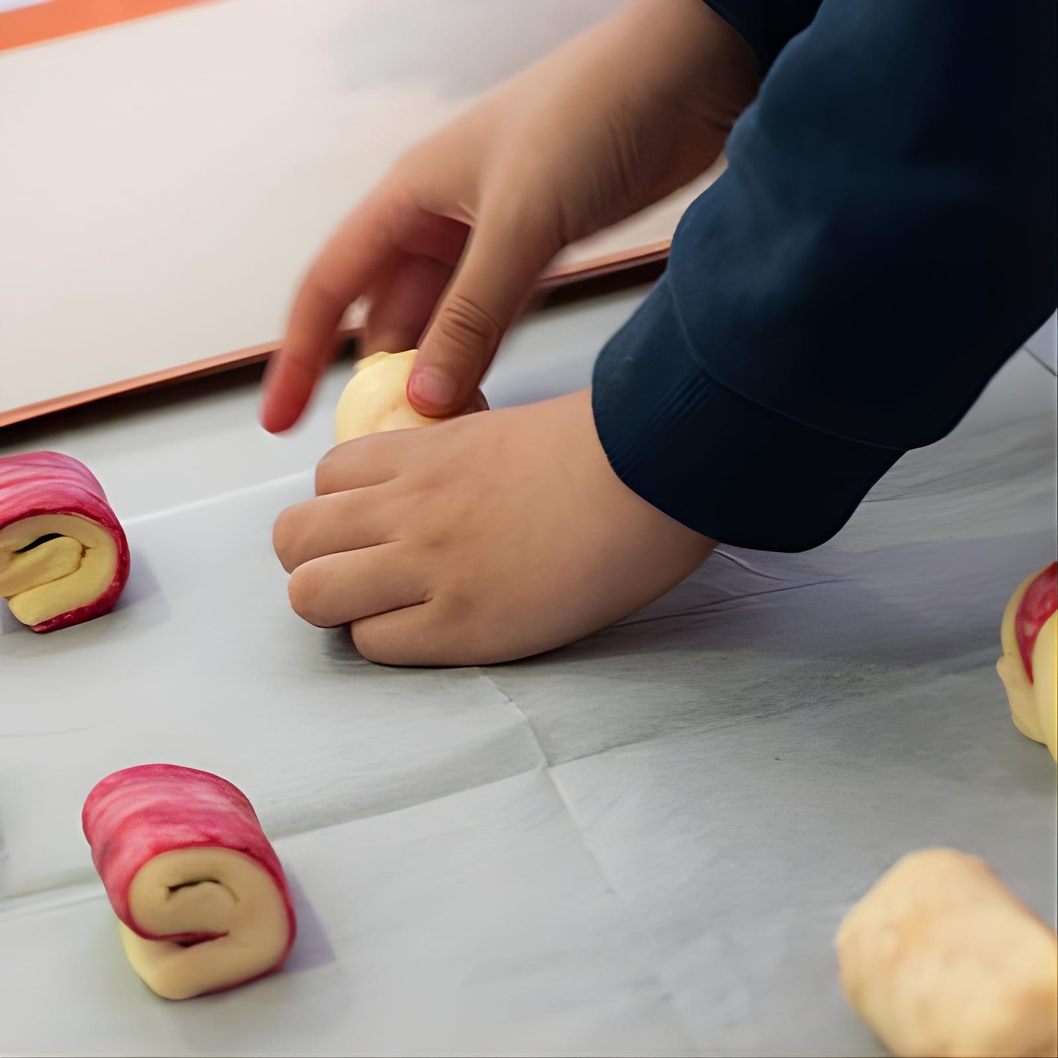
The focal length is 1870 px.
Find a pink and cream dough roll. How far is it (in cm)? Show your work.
Pixel: (190, 878)
Opposite edges: (126, 768), (246, 982)
Apparent size = √((246 − 126)² + (982 − 768)²) = 245 px
Real size ≈ 4.5 cm
Distance from the camera = focal length × real size ÷ apparent size = 1870 × 4.5 ÷ 245 = 34.3 cm
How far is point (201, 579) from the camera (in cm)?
48.1
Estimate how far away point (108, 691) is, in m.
0.432
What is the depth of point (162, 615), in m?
0.463
